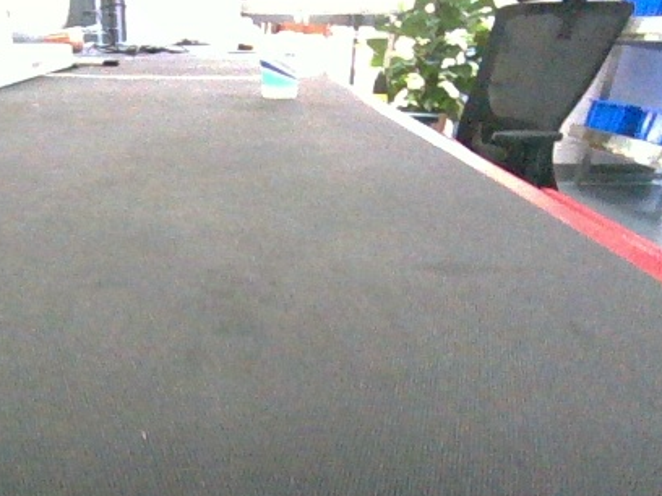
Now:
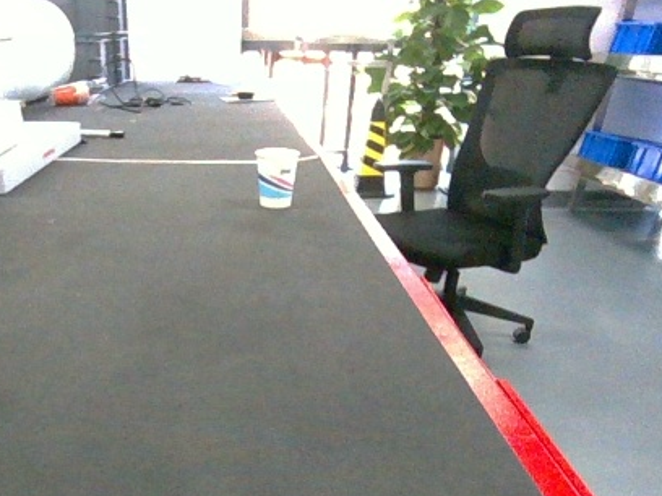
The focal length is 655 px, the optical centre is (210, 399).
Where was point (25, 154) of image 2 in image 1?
[11, 61]
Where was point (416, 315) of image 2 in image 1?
[440, 152]
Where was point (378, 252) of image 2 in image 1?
[394, 122]
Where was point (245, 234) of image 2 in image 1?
[247, 111]
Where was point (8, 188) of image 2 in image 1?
out of view
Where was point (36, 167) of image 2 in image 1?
[23, 75]
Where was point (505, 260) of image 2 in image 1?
hidden
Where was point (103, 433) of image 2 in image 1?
[78, 215]
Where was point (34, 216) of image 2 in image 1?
[17, 102]
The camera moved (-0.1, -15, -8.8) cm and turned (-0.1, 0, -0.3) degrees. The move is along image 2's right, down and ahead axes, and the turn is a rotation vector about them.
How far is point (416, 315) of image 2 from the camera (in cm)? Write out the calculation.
In image 1: (440, 152)
Lens distortion: small
Without the rotation = (440, 152) rotated by (0.1, 0, 0.3) degrees = (441, 152)
Parallax in y = 152 - 315 = -163 px
Pixels from centre = 152 - 399 = -247 px
Depth = (focal length * move down - pixels from centre * move ahead) / parallax = (655 * (-15) - (-247) * (-8.8)) / (-163) = (-9825 - 2173.6) / (-163) = -11998.6 / (-163) = 73.6 cm
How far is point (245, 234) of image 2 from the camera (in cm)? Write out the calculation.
In image 1: (247, 111)
Lens distortion: small
Without the rotation = (247, 111) rotated by (0.1, 0, 0.3) degrees = (249, 110)
Parallax in y = 110 - 234 = -124 px
Pixels from centre = 110 - 399 = -289 px
Depth = (focal length * move down - pixels from centre * move ahead) / parallax = (655 * (-15) - (-289) * (-8.8)) / (-124) = (-9825 - 2543.2) / (-124) = -12368.2 / (-124) = 99.7 cm
